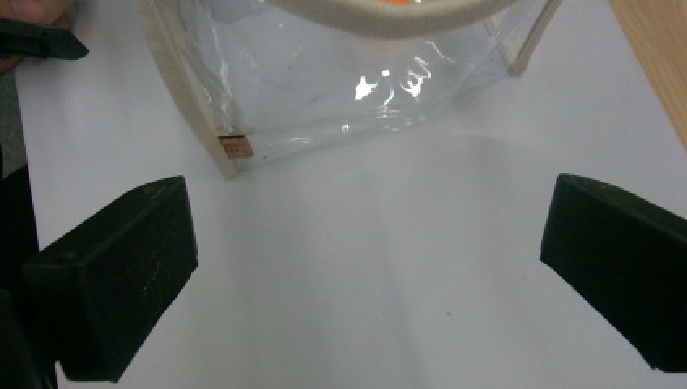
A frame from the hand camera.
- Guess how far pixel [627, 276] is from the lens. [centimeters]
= 6.9
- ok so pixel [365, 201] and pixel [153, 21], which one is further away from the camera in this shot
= pixel [365, 201]
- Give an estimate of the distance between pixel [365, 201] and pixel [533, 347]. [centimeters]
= 15.6
